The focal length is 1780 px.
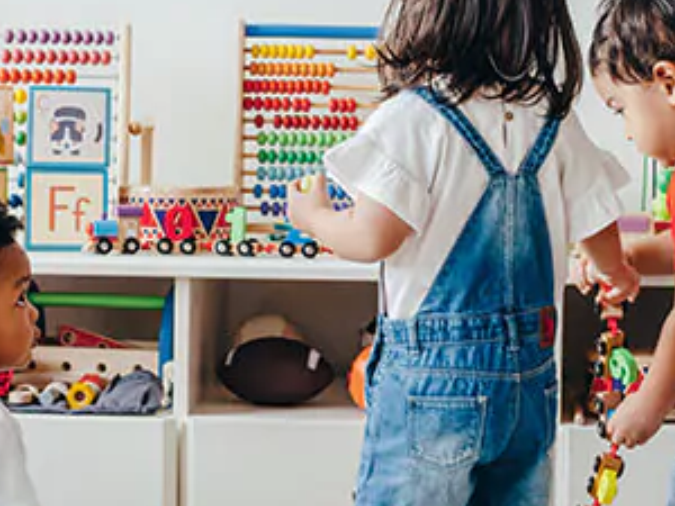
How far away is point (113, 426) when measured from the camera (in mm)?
2425

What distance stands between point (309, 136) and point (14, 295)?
2.31ft

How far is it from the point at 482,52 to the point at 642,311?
3.12 feet

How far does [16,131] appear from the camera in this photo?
2.75 m

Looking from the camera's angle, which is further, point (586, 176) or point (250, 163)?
point (250, 163)

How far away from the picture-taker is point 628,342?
2.69 meters

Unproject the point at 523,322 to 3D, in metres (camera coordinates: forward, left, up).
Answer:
(1.88, -0.20, -0.07)

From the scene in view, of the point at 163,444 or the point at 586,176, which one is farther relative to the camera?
the point at 163,444

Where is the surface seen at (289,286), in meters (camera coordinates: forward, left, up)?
(2.84, 0.08, -0.05)

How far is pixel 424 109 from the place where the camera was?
185cm

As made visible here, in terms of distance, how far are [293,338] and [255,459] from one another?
7.7 inches

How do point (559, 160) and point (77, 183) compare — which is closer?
point (559, 160)

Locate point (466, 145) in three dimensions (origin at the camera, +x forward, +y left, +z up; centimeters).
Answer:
(185, -13, 11)

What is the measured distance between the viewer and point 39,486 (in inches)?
96.1

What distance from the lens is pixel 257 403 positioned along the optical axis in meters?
2.51

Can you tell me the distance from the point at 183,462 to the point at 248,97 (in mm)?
561

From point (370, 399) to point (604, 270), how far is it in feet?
1.04

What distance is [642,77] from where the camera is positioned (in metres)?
2.03

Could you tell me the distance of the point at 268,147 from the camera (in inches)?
105

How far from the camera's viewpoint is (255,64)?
2657mm

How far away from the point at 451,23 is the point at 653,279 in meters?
0.69
